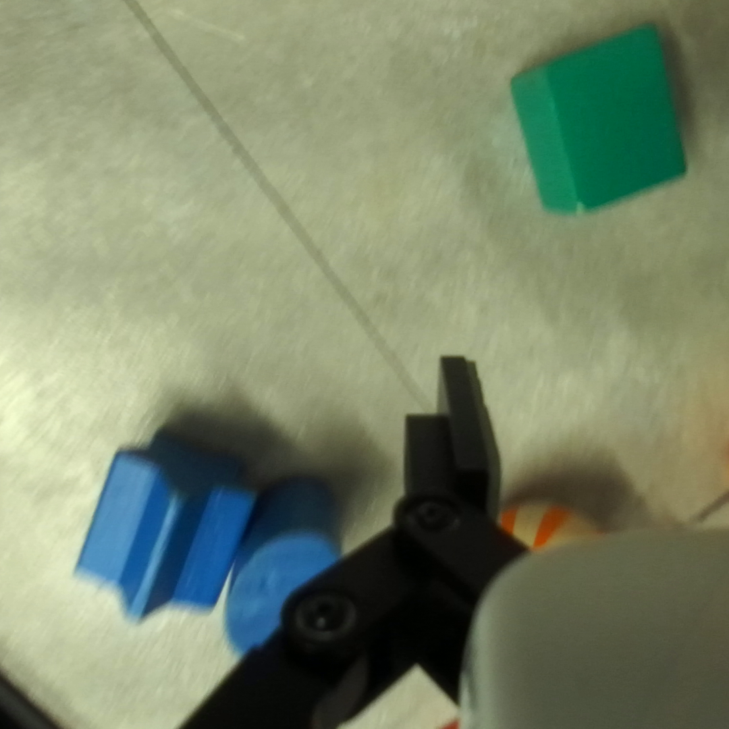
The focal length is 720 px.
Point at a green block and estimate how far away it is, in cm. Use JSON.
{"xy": [607, 122], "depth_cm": 18.8}
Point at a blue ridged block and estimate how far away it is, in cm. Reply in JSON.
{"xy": [159, 520], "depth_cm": 20.2}
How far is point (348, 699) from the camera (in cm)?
9.5
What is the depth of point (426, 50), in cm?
21.0
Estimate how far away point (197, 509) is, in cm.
20.4
